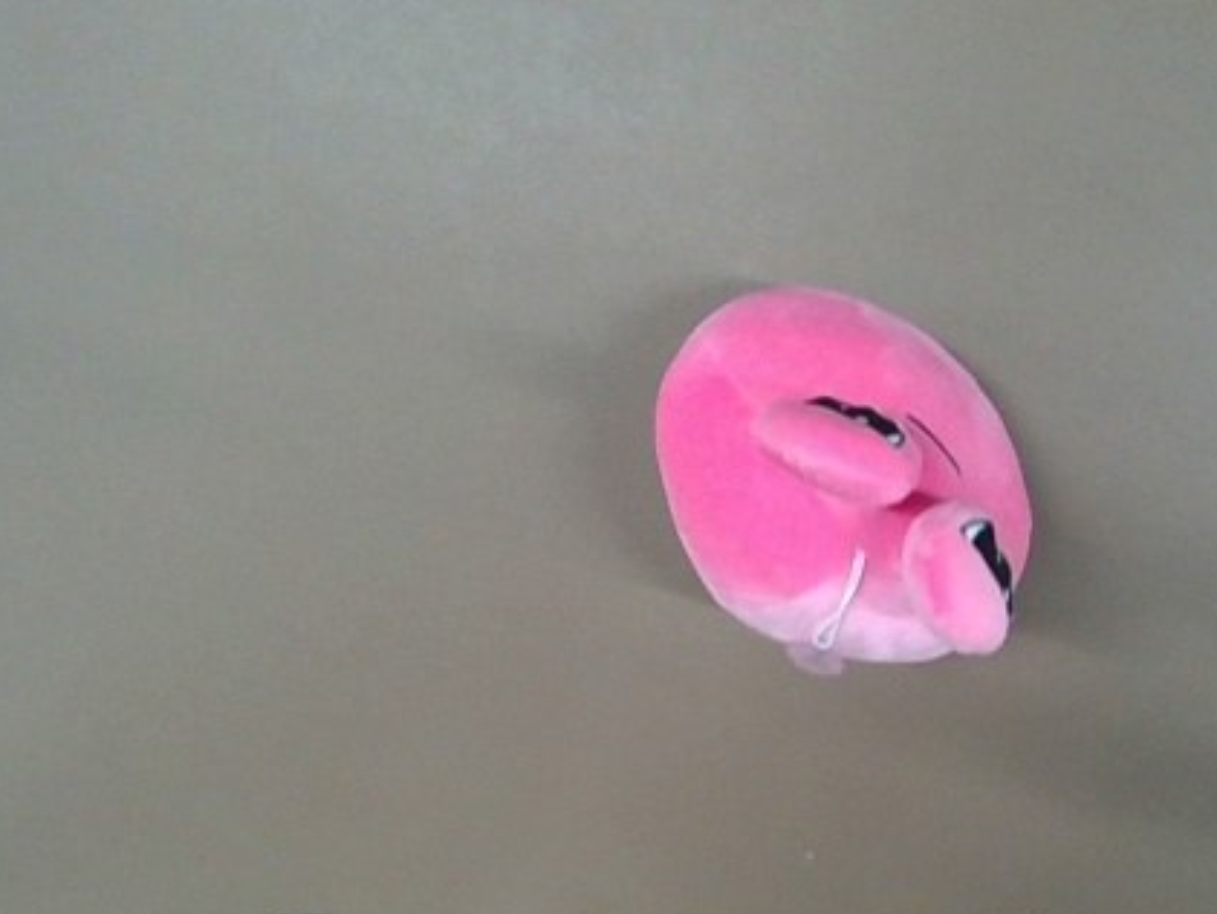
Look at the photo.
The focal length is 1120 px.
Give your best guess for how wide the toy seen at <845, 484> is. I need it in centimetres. 15.0
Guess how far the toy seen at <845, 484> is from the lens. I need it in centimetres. 39.4
